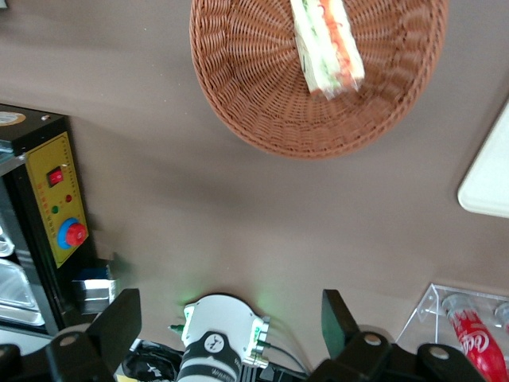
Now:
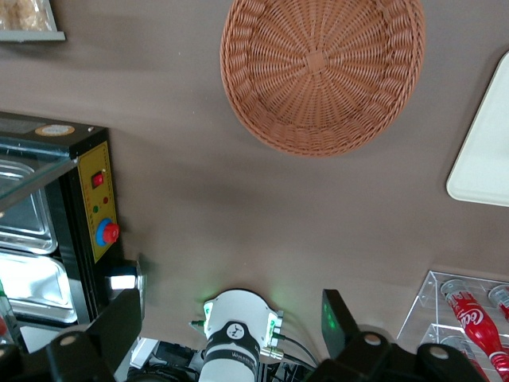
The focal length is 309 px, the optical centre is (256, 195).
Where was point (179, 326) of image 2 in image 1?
[160, 328]
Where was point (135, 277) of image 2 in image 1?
[107, 281]
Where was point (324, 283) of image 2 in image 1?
[316, 290]
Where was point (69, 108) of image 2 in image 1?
[21, 91]
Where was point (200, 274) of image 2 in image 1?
[180, 276]
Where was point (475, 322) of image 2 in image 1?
[479, 348]
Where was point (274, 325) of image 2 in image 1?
[260, 331]
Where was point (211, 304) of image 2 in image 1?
[192, 308]
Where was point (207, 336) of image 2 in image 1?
[185, 345]
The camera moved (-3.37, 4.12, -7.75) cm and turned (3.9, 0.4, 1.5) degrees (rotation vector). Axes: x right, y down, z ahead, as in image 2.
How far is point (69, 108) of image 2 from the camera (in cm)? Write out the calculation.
Match in image 1: (21, 91)
Lens distortion: small
With the camera's turn undone = (21, 91) rotated by (-3.9, -0.4, -1.5) degrees = (20, 120)
Disparity in x = 20 - 69 = -49 px
Pixels from centre = 20 - 256 = -236 px
Depth = (focal length * move right - pixels from centre * move ahead) / disparity = (309 * (-3.37) - (-236) * (-7.75)) / (-49) = (-1041.33 - 1829) / (-49) = -2870.33 / (-49) = 58.6 cm
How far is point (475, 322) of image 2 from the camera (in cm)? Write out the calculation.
Match in image 1: (479, 348)
Lens distortion: small
With the camera's turn undone = (479, 348) rotated by (-3.9, -0.4, -1.5) degrees = (488, 368)
Disparity in y = 368 - 322 = 46 px
Pixels from centre = 368 - 195 = 173 px
Depth = (focal length * move down - pixels from centre * move ahead) / disparity = (309 * 4.12 - 173 * (-7.75)) / 46 = (1273.08 - (-1340.75)) / 46 = 2613.83 / 46 = 56.8 cm
